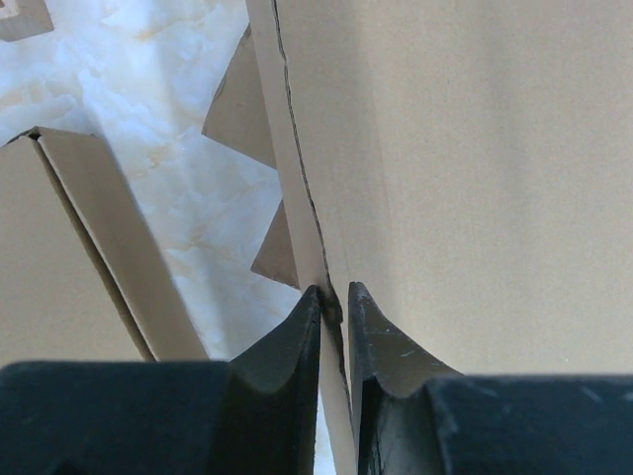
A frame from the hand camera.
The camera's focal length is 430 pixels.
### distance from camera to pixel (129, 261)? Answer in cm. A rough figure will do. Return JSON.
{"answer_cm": 24}

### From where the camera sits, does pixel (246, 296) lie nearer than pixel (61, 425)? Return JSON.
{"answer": false}

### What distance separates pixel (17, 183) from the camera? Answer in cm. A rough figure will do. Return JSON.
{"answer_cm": 22}

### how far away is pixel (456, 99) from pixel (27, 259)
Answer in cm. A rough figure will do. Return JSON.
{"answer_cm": 23}

